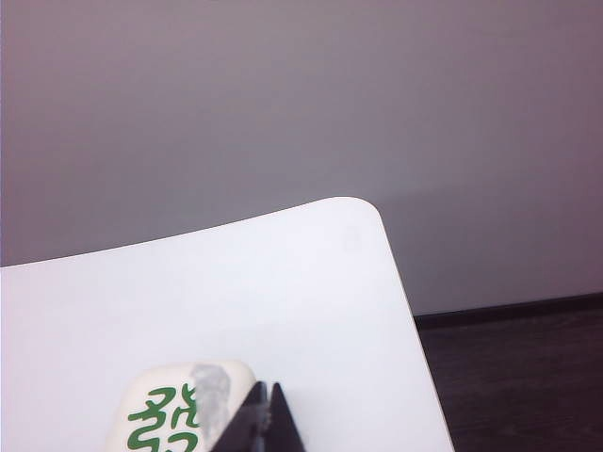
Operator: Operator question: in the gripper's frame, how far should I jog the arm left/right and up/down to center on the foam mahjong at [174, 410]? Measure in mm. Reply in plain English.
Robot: To line the gripper up with the foam mahjong at [174, 410] in its own frame, it should move 88mm left and 191mm down.
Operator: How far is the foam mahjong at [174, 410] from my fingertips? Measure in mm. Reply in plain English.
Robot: From the end effector fingertips to the foam mahjong at [174, 410] it is 247mm.
